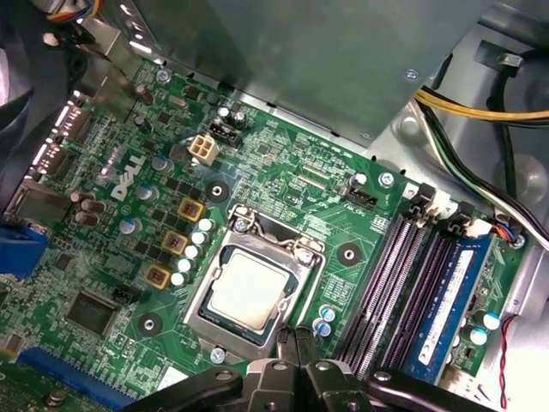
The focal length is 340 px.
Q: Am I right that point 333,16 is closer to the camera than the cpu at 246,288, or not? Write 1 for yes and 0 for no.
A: 1
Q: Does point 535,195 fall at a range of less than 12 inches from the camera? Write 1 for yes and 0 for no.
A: 1
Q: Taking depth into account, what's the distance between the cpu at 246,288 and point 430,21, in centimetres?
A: 13.0 centimetres or so.
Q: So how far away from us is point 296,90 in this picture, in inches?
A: Roughly 6.5 inches.
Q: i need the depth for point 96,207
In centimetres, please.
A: Point 96,207 sits about 17.3 centimetres away.
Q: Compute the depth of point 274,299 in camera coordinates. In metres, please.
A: I'd estimate 0.166 metres.
